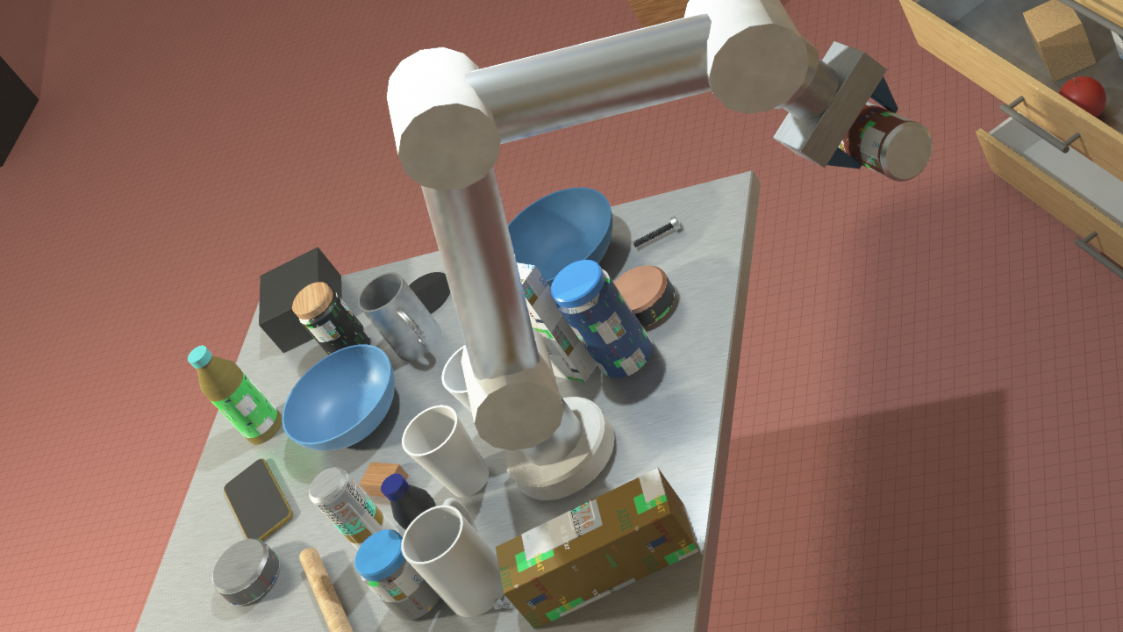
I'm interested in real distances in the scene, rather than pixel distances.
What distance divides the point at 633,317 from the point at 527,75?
46.2 cm

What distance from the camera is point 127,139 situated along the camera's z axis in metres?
4.682

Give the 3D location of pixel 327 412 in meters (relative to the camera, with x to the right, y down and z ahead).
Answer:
(-0.323, 0.133, 2.350)

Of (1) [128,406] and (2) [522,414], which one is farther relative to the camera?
(1) [128,406]

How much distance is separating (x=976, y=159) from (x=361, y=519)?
1.484 meters

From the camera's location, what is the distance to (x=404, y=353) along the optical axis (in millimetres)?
2345

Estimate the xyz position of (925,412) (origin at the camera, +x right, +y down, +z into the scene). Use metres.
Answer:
(0.578, 0.153, 2.708)

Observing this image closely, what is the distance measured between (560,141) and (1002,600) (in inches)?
64.01

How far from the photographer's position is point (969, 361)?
273.5 cm

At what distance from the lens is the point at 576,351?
213.2cm

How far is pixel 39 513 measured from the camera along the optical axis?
12.064 feet

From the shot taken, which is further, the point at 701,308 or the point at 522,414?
the point at 701,308

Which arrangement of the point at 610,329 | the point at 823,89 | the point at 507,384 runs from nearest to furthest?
the point at 823,89 → the point at 507,384 → the point at 610,329

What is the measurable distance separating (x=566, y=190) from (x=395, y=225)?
4.834 feet

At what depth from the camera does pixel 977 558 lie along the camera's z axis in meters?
2.478

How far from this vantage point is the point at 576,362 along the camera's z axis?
2.135 m

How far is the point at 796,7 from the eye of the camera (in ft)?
11.856
